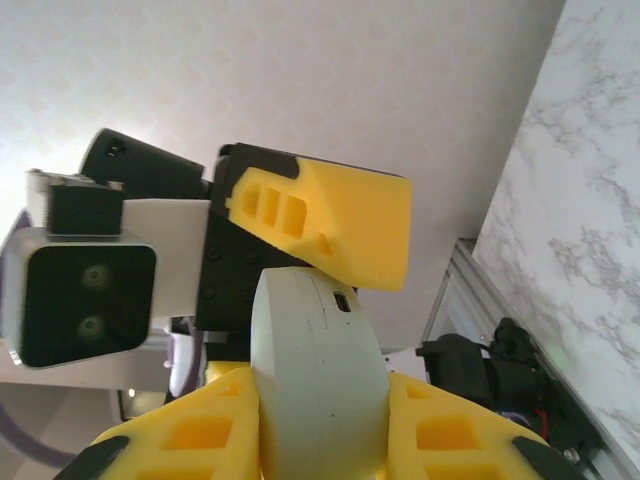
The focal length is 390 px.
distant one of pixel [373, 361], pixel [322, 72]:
Pixel [322, 72].
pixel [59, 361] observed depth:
12.3 cm.
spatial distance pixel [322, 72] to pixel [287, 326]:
57.6 cm.
